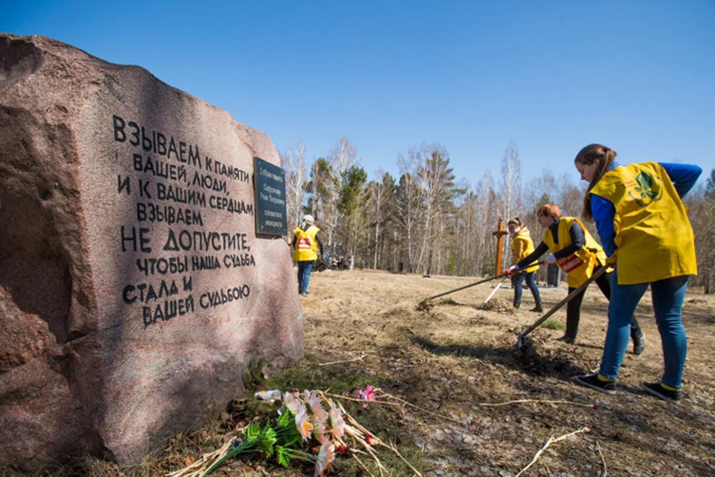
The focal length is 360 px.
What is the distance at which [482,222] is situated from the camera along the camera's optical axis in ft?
123

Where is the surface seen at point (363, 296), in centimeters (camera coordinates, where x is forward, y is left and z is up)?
(758, -13, -122)

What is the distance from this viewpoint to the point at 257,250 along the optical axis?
2902 mm

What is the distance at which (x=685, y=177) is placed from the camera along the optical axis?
9.21 feet

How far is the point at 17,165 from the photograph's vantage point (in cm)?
158

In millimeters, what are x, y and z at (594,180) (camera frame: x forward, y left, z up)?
(2928, -1932, 470)

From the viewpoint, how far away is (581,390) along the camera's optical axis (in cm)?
285

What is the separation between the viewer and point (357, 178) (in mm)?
26172

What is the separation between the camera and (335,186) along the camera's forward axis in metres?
26.9

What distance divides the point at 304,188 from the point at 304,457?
92.7 ft

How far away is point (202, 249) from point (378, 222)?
27780 mm

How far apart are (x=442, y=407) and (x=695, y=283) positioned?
3543cm

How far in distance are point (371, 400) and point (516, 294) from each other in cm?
503

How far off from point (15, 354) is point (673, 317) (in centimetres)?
397

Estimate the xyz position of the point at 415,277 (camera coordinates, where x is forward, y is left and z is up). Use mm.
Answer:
(17094, -2780, -1859)

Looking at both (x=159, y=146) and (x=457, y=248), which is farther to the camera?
(x=457, y=248)

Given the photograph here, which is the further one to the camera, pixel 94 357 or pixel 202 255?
pixel 202 255

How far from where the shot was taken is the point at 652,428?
7.54 ft

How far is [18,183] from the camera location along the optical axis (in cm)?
160

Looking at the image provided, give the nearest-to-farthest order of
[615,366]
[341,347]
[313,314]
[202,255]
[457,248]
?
1. [202,255]
2. [615,366]
3. [341,347]
4. [313,314]
5. [457,248]

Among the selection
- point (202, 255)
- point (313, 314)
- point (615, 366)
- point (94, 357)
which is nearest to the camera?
point (94, 357)

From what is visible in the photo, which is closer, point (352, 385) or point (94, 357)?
point (94, 357)

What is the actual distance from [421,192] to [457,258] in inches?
679
